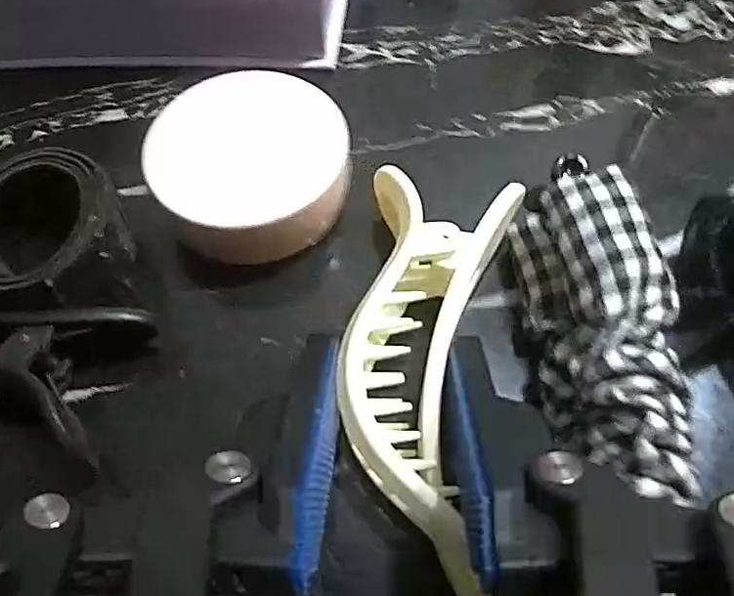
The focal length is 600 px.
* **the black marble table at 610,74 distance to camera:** 18.4 cm
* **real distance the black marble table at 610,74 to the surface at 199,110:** 13.6 cm
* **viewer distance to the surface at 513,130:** 17.1 cm
